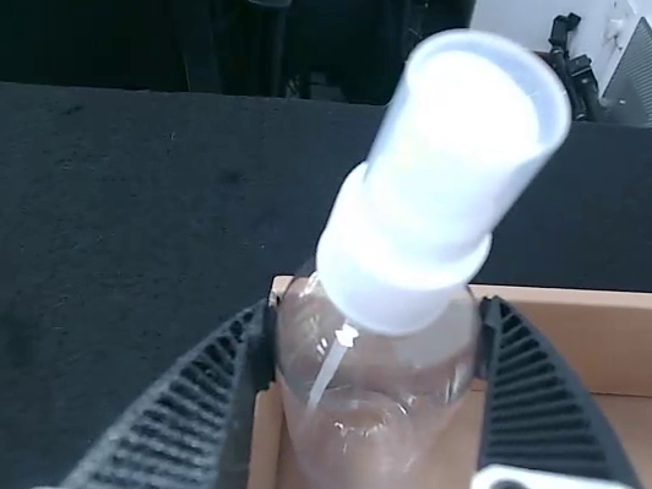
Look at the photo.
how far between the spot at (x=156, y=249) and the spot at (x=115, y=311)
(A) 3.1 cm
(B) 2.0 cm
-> (A) 3.1 cm
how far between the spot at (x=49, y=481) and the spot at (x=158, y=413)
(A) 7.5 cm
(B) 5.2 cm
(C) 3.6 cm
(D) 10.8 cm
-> (D) 10.8 cm
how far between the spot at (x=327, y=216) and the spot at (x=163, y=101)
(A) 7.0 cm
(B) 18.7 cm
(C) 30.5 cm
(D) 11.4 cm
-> (D) 11.4 cm
